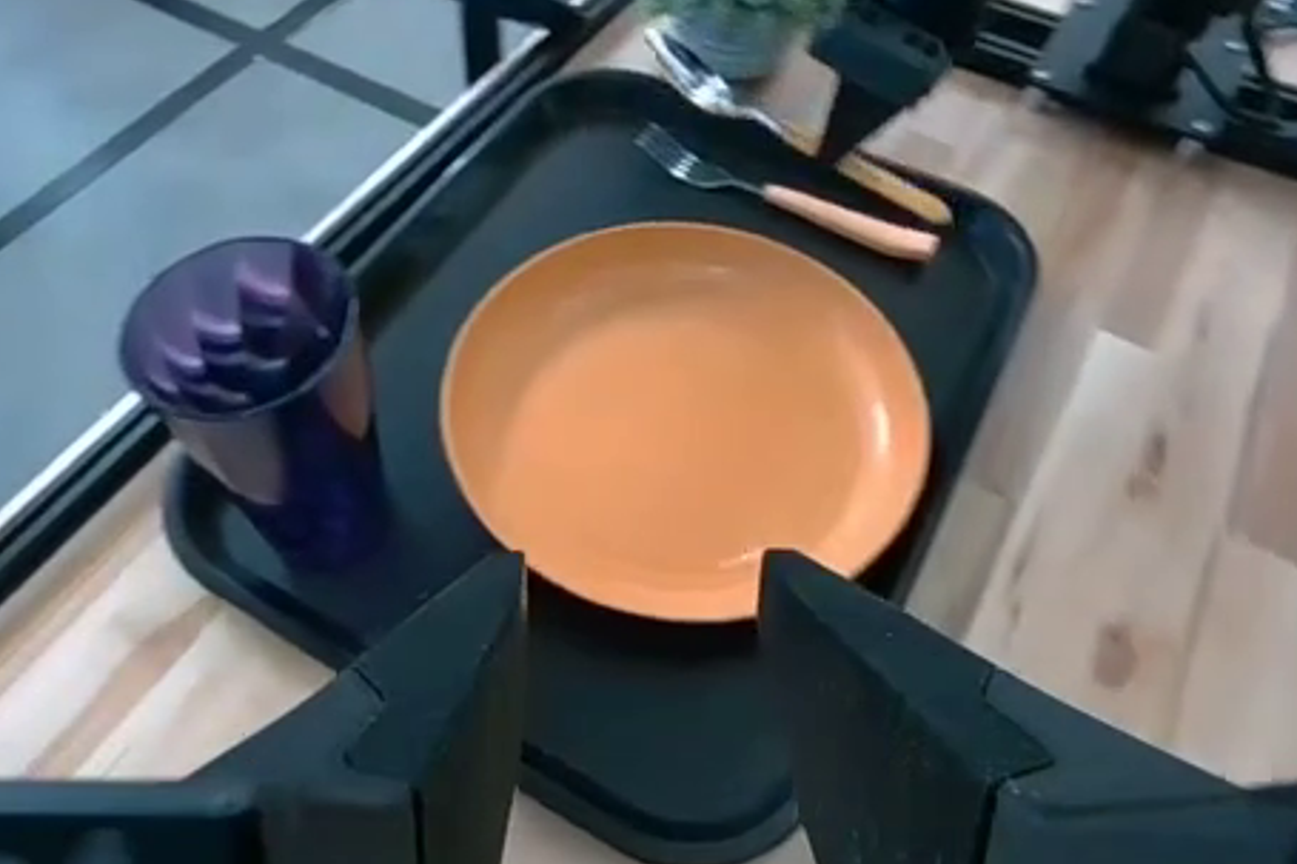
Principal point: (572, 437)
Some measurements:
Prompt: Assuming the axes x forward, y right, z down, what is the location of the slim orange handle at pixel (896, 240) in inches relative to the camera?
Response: (22.7, 8.0, -4.8)

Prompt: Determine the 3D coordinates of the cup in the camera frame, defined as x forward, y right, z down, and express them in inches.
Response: (15.1, -5.3, -1.3)

